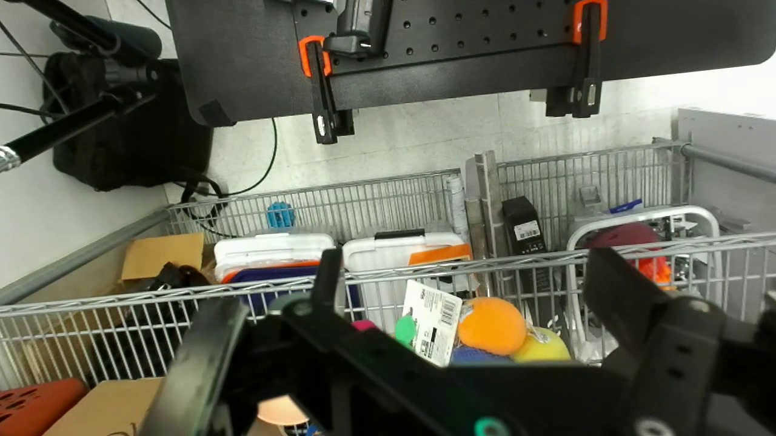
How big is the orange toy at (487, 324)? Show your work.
Physical span ≈ 7.7 cm
Edge pixels: (461, 319), (526, 332)
Apparent span = sqrt((526 - 461)^2 + (332 - 319)^2) = 66 px
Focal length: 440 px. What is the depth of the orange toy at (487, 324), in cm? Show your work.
Depth = focal length * physical span / apparent span = 440 * 7.7 / 66 = 51.3 cm
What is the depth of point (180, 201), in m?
1.317
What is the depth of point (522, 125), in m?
1.216
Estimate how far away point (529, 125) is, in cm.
121.5
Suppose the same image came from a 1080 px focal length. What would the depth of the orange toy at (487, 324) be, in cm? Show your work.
Depth = focal length * physical span / apparent span = 1080 * 7.7 / 66 = 126.0 cm
